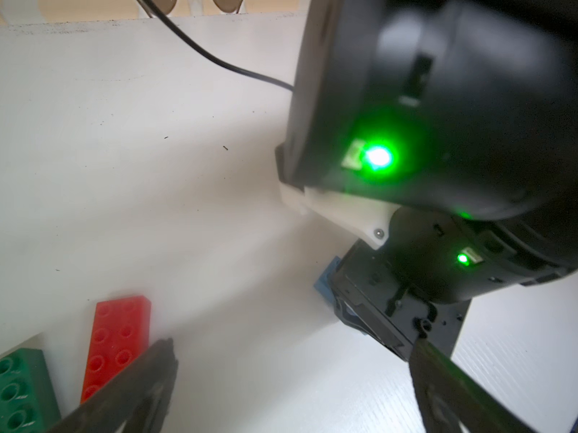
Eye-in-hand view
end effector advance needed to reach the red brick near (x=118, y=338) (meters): 0.05
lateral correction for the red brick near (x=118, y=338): left
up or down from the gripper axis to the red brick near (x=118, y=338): down
